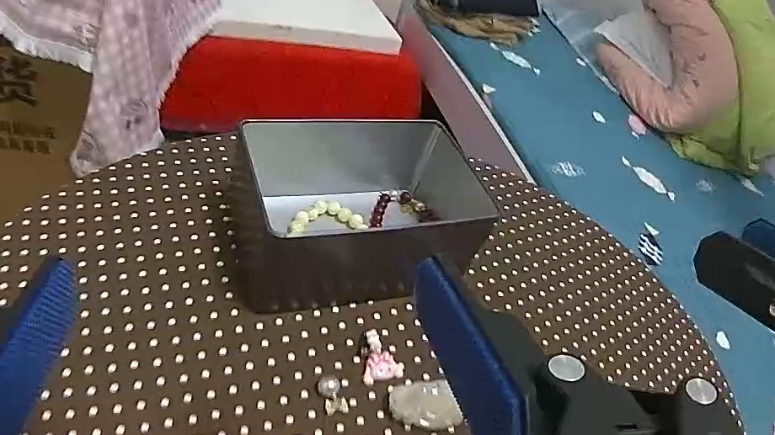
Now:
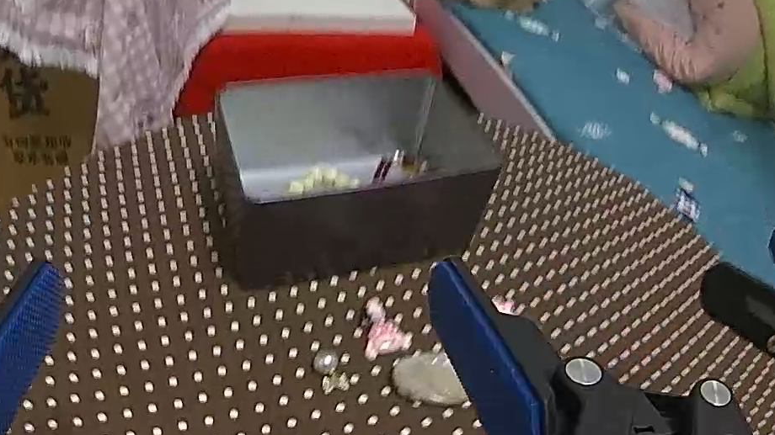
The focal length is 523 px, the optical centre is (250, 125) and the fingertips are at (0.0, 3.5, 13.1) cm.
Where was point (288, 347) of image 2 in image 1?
[293, 370]
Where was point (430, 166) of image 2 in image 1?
[427, 207]
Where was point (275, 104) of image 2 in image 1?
[293, 140]
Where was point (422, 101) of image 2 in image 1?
[425, 145]
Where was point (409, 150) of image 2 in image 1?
[407, 188]
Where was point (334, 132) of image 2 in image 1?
[340, 167]
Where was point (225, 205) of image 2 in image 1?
[236, 231]
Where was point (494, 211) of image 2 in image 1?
[482, 253]
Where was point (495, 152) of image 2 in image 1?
[492, 203]
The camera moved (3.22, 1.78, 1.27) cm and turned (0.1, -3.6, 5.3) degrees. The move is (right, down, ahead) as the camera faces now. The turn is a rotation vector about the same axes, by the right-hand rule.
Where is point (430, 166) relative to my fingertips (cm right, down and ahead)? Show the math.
Same point in image 1: (427, 207)
Lens distortion: small
Without the rotation = (427, 207) rotated by (-0.1, 3.6, -5.3) degrees = (472, 191)
Shift in x = 472 - 430 = 42 px
Pixels from centre = 472 - 250 = 222 px
Depth = (focal length * move right - pixels from centre * move ahead) / shift = (523 * 3.22 - 222 * 1.27) / 42 = (1684.06 - 281.94) / 42 = 1402.12 / 42 = 33.4 cm
Right of the camera ≈ 12.0 cm
Down from the camera ≈ 2.7 cm
Offset = (right, down, depth) - fingertips = (12.0, 2.7, 33.4) - (0.0, 3.5, 13.1) = (12.0, -0.8, 20.3) cm
If I closed now, would that point be between the fingertips? no
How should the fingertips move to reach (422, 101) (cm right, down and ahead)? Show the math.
Same point in image 1: (425, 145)
Lens distortion: small
Without the rotation = (425, 145) rotated by (-0.1, 3.6, -5.3) degrees = (464, 128)
Shift in x = 464 - 422 = 42 px
Pixels from centre = 464 - 250 = 214 px
Depth = (focal length * move right - pixels from centre * move ahead) / shift = (523 * 3.22 - 214 * 1.27) / 42 = (1684.06 - 271.78) / 42 = 1412.28 / 42 = 33.6 cm
Right of the camera ≈ 11.5 cm
Down from the camera ≈ -1.6 cm
Offset = (right, down, depth) - fingertips = (11.5, -1.6, 33.6) - (0.0, 3.5, 13.1) = (11.5, -5.1, 20.5) cm
If I closed now, would that point be between the fingertips? no
